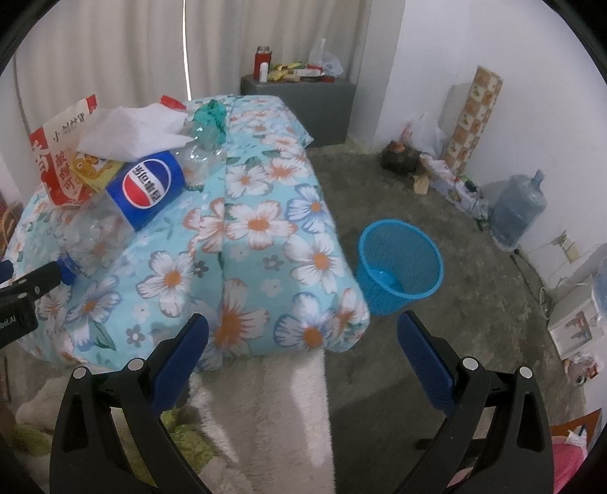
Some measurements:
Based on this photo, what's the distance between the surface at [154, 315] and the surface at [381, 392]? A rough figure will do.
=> Approximately 25 in.
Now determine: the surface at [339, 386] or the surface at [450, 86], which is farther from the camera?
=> The surface at [450, 86].
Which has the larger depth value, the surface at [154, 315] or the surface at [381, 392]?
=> The surface at [381, 392].
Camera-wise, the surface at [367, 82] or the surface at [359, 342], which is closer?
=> The surface at [359, 342].
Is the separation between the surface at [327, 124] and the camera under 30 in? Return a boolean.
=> False
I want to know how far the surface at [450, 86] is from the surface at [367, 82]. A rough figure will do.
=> Approximately 24 in.
